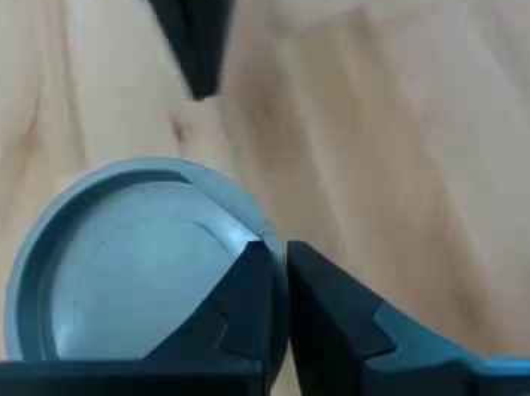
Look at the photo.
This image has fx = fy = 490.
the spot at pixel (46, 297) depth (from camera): 0.12 metres
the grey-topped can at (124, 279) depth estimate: 0.11 metres
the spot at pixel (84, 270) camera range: 0.12 metres
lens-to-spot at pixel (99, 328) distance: 0.11 metres
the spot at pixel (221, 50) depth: 0.18 metres
